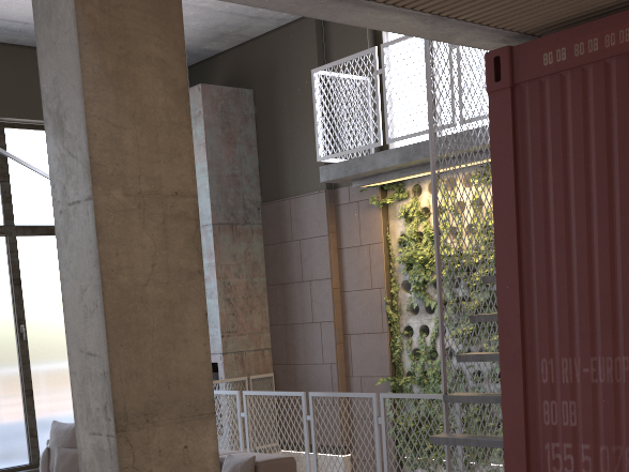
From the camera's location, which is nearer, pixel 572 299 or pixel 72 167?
pixel 72 167

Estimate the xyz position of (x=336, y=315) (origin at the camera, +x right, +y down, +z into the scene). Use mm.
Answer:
(262, 928, 11209)

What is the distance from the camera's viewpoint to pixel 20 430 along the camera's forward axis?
11017 mm

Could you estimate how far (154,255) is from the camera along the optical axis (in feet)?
13.0

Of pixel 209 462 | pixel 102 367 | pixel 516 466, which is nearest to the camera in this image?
pixel 102 367

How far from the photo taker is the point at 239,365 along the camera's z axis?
11605 mm

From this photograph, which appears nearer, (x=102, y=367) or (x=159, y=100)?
(x=102, y=367)

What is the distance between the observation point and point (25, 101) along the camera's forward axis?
11462 mm

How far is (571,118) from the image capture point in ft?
18.6

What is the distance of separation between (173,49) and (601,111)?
8.43 feet

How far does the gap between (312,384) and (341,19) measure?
679 centimetres

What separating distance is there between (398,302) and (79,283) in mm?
7213

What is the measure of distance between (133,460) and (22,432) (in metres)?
7.92

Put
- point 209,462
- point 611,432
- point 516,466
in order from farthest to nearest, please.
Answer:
point 516,466 → point 611,432 → point 209,462

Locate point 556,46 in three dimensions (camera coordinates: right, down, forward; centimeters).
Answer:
(135, -103, 573)

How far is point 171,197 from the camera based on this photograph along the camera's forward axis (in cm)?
406

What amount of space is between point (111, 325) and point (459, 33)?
300 cm

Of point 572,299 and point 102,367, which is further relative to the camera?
point 572,299

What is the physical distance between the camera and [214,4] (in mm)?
10883

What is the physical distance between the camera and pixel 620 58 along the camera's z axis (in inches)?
216

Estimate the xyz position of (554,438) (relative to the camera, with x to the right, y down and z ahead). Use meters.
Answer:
(1.45, 1.21, 5.67)

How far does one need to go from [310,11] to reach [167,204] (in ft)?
5.15

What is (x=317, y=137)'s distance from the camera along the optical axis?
10.3m
